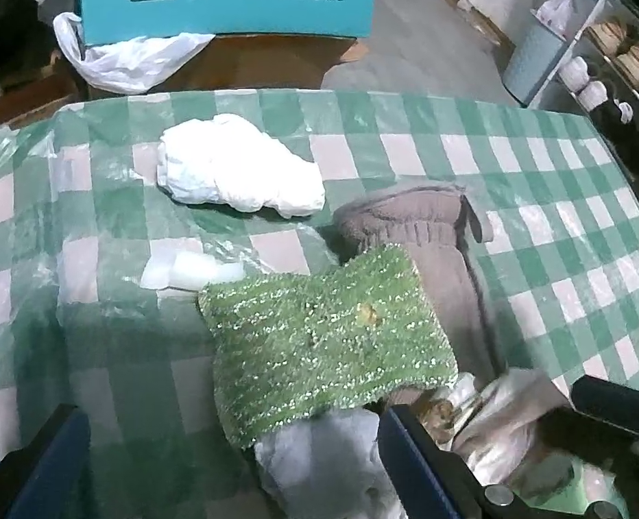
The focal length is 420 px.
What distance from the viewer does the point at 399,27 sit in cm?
123.9

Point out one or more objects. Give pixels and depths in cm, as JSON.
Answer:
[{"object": "green glitter cloth", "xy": [317, 326], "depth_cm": 18.5}, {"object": "checked tablecloth", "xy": [544, 216], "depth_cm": 34.5}, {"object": "grey glove", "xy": [434, 236], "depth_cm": 22.1}, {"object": "white cloth", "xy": [235, 168], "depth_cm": 21.7}]

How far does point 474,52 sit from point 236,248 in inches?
57.31

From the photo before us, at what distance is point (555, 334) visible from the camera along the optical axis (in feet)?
0.960

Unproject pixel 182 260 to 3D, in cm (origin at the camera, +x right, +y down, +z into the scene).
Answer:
(-6.8, 0.0, 20.2)

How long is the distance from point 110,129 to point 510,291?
29.9 cm

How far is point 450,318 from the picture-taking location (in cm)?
20.9

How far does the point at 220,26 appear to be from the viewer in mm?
407

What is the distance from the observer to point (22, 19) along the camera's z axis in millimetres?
513

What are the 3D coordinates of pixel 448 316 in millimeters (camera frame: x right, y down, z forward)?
(67, 28, 208)

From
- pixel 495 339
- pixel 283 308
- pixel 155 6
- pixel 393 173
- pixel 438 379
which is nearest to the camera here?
pixel 438 379

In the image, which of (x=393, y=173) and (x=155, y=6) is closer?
(x=393, y=173)

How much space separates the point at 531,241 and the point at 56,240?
0.348m

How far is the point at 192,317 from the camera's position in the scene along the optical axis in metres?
0.202

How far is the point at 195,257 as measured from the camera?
0.205 metres

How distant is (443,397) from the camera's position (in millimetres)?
167

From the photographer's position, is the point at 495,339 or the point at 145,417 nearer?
the point at 145,417

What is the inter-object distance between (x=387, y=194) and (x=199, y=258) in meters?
0.101
